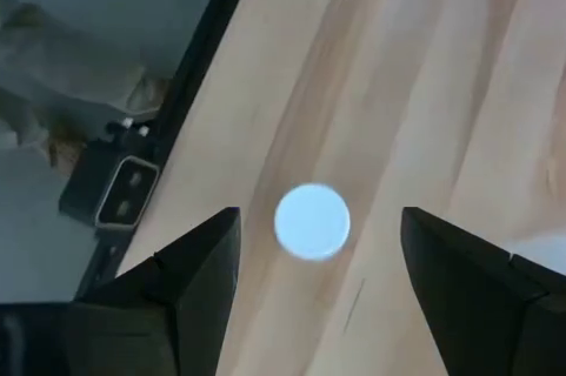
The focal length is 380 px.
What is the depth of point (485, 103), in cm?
25.9
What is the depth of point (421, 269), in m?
0.094
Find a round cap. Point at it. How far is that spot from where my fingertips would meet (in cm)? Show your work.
Where the fingertips would meet: at (329, 229), depth ≈ 10.9 cm
Round cap: at (312, 215), depth ≈ 18.3 cm
Ahead = object depth − fingertip depth = 18.3 − 10.9 = 7.4 cm
Right of the fingertips ≈ -0.1 cm
Down from the fingertips ≈ 0.6 cm
Straight-line distance = √(ahead² + right² + down²) = √(7.4² + (-0.1)² + 0.6²) = 7.4 cm
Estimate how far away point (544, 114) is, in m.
0.255
